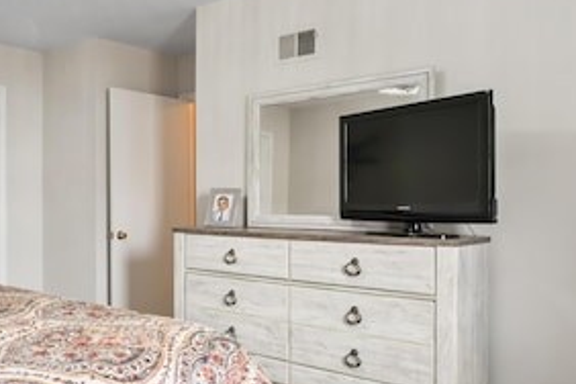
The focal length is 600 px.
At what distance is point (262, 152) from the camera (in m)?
3.58

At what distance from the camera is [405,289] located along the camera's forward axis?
103 inches

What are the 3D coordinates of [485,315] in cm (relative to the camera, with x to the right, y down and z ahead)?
(82, 54, 282)

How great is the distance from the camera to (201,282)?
3.22m

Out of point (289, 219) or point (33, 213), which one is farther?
point (33, 213)

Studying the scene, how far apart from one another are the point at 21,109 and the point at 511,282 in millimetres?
3615

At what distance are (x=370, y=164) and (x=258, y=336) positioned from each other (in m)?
1.00

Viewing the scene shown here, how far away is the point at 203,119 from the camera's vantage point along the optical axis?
3.81m

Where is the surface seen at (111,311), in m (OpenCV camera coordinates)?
(-0.55, 0.37, 1.78)

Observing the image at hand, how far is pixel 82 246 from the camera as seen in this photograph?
4.30m

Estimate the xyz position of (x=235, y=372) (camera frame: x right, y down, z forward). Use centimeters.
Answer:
(-13, 45, 148)

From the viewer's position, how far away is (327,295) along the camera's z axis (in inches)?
111

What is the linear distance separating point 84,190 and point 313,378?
2367 mm

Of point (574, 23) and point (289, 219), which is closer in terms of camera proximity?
point (574, 23)

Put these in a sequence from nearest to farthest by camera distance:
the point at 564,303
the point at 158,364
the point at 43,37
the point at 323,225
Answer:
the point at 158,364, the point at 564,303, the point at 323,225, the point at 43,37

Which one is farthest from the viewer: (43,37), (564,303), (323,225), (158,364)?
(43,37)

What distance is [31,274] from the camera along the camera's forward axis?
4481 mm

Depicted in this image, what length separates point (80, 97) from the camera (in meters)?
4.38

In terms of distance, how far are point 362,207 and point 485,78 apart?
772 mm

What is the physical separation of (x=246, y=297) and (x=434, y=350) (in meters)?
0.94

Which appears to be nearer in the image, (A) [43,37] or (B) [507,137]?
(B) [507,137]

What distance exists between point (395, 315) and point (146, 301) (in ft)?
8.08

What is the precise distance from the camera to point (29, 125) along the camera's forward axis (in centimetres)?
452
